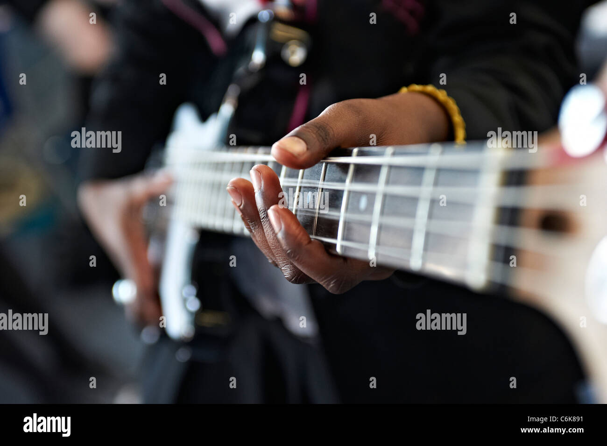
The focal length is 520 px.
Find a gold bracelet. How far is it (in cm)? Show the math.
Location: (445, 105)
Edges: (416, 83), (465, 142)
Size in pixels = sqrt((465 - 416)**2 + (142 - 83)**2) = 77 px
True size ~ 4.3 cm
Depth = focal length * true size / size in pixels = 520 * 4.3 / 77 = 29.0 cm
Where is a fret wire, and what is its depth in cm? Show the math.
Location: (480, 218)
Edges: (474, 288), (487, 147)
Size in pixels = sqrt((487 - 474)**2 + (288 - 147)**2) = 142 px
True size ~ 5.2 cm
Depth = focal length * true size / size in pixels = 520 * 5.2 / 142 = 19.0 cm
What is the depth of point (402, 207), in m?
0.22
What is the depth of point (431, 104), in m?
0.29
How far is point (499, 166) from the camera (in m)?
0.19
